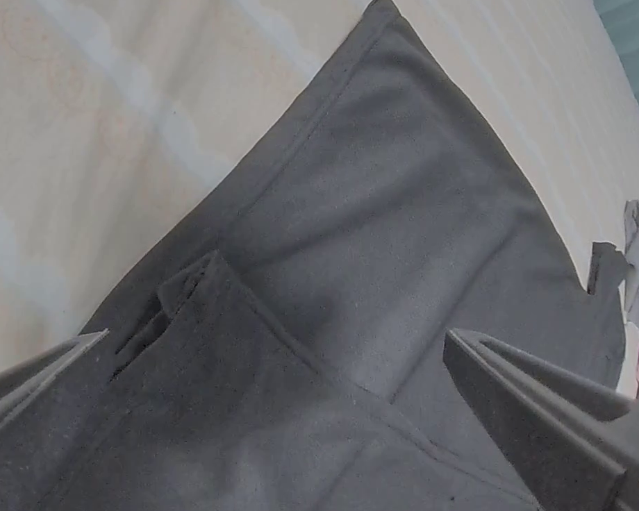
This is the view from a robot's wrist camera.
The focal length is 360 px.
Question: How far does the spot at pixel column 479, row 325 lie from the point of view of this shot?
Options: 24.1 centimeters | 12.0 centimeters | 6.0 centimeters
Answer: 24.1 centimeters

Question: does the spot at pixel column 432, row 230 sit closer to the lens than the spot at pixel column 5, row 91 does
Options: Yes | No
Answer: No

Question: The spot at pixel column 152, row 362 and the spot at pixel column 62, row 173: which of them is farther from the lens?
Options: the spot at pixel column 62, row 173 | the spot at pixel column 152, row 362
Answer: the spot at pixel column 152, row 362

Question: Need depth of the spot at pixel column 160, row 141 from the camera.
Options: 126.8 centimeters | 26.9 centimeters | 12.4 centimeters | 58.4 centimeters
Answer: 12.4 centimeters

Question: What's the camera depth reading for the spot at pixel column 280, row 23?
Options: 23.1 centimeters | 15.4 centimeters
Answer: 15.4 centimeters

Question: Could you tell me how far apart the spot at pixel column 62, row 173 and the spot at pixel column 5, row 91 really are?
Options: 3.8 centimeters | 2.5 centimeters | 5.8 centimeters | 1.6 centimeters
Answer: 3.8 centimeters

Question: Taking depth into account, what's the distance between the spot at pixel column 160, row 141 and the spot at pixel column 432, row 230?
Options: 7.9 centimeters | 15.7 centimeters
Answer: 15.7 centimeters

